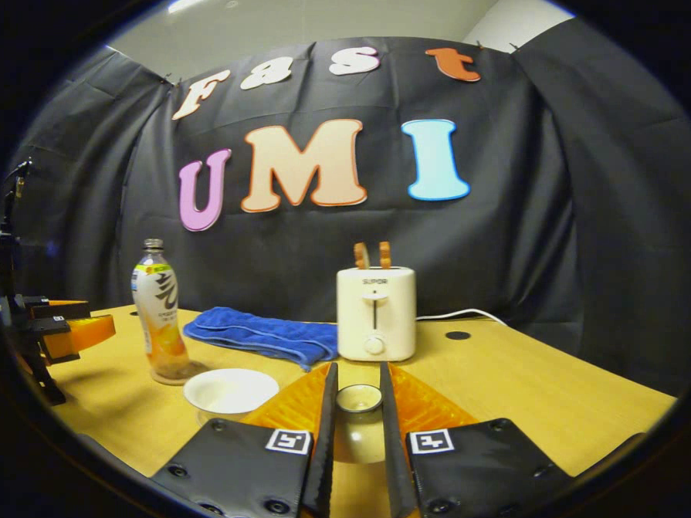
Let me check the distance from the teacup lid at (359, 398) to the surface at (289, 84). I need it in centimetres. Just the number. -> 107.6
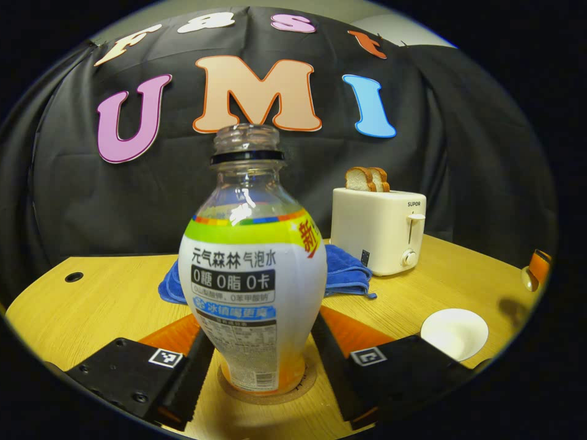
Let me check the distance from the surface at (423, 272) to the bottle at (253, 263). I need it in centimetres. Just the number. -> 38.3
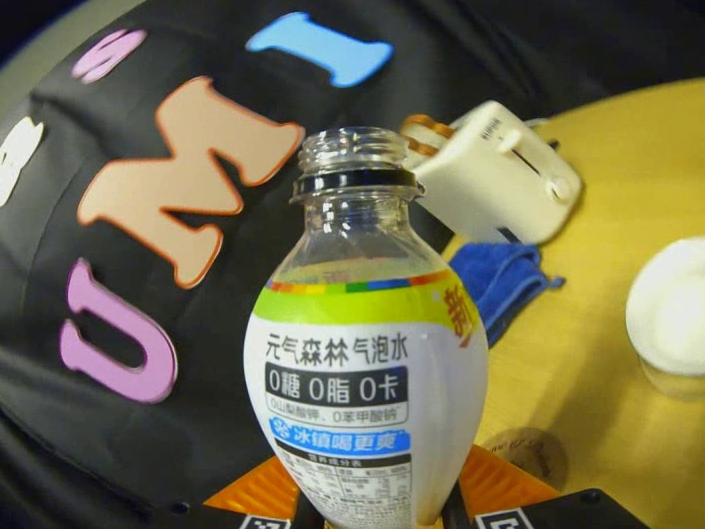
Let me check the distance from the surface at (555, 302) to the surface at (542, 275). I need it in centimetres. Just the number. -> 4.3
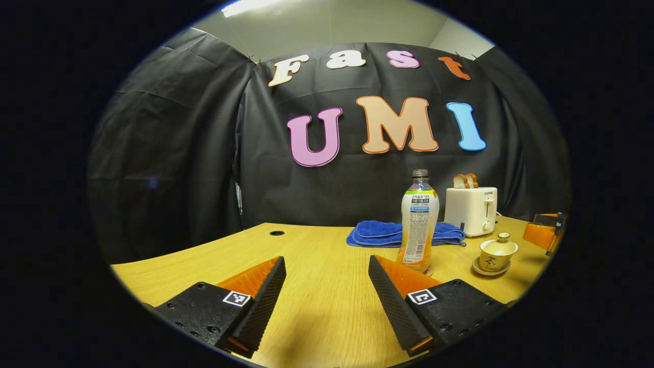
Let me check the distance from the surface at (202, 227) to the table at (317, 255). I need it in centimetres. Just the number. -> 55.9
